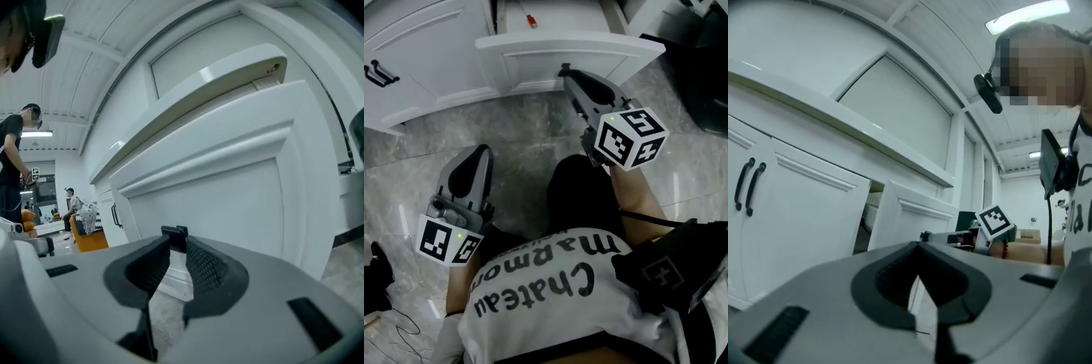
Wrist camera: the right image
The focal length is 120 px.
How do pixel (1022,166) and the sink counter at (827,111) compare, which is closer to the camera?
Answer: The sink counter at (827,111) is closer.
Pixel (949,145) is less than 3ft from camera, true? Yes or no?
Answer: no
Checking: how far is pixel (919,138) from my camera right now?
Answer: It's roughly 5ft from the lens.
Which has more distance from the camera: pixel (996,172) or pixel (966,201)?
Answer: Pixel (996,172) is the farther one.
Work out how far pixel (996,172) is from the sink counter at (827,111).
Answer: Close to 13ft.
